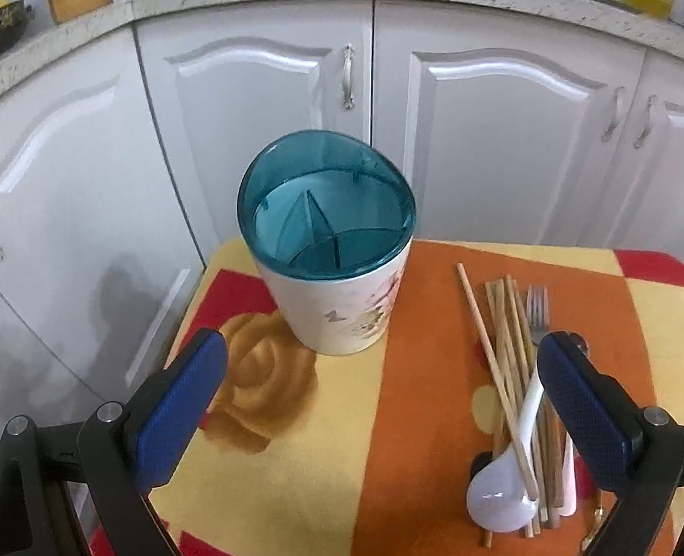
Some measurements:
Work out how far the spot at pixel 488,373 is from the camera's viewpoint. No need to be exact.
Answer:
294 mm.
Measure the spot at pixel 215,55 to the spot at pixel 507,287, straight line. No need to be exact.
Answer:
583 mm.
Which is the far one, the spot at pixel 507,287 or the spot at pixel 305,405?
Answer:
The spot at pixel 507,287.
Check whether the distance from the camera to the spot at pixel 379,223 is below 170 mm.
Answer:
No.
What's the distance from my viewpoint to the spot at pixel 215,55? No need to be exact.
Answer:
548 mm.
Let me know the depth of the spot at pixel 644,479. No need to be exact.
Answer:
48 mm.
